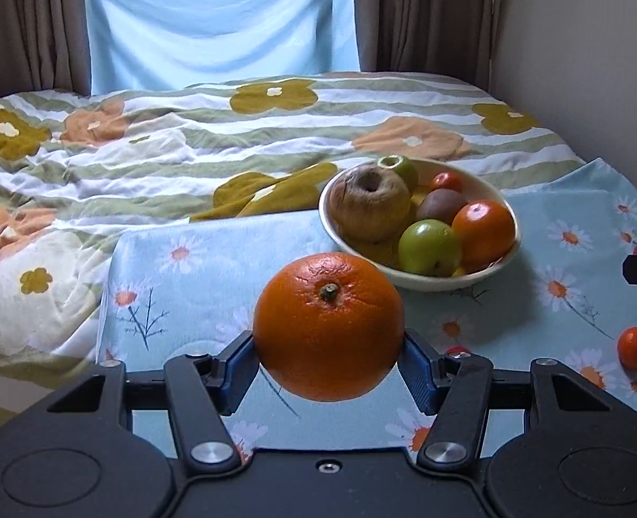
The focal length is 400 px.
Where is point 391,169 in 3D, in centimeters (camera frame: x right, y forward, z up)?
(7.5, 39.3, 9.1)

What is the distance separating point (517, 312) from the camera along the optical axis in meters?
0.320

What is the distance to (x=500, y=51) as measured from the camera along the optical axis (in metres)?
1.303

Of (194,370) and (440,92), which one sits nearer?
(194,370)

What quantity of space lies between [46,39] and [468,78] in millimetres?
1725

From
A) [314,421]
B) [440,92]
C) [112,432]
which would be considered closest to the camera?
[112,432]

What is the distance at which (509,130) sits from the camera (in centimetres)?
97.9

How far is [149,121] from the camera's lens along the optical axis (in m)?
1.025

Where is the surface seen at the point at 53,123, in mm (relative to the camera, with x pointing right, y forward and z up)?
(-887, 1045, 443)

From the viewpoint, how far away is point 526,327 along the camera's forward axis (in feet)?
1.011

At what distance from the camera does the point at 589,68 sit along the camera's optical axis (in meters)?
0.889

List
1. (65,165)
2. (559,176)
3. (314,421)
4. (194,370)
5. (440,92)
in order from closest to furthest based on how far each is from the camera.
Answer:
1. (194,370)
2. (314,421)
3. (559,176)
4. (65,165)
5. (440,92)

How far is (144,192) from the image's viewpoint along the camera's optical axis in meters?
0.808

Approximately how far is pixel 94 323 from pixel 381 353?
1.892 ft

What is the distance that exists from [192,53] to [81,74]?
0.486 meters

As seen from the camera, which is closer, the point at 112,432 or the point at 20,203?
the point at 112,432

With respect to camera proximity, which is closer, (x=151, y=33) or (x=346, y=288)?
(x=346, y=288)

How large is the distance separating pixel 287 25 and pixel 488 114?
89.4cm

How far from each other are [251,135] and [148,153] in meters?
0.272

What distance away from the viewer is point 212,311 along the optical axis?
0.329 meters

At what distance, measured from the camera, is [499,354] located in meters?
0.289

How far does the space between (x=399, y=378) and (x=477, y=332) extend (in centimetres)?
8.3

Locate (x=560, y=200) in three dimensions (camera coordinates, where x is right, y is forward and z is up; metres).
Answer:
(0.318, 0.447, 0.075)
